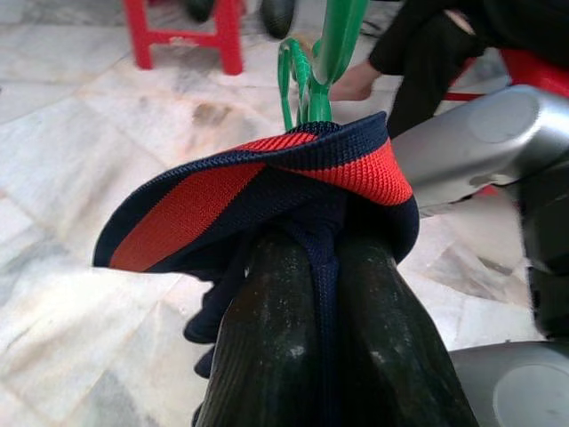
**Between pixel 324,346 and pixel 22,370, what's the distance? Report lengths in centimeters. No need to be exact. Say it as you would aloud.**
ninety-six centimetres

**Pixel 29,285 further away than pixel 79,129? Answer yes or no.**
no

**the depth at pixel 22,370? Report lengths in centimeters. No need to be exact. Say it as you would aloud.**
seventy-six centimetres

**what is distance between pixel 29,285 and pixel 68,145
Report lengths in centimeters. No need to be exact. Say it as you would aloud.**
thirty-nine centimetres

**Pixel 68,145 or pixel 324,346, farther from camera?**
pixel 68,145

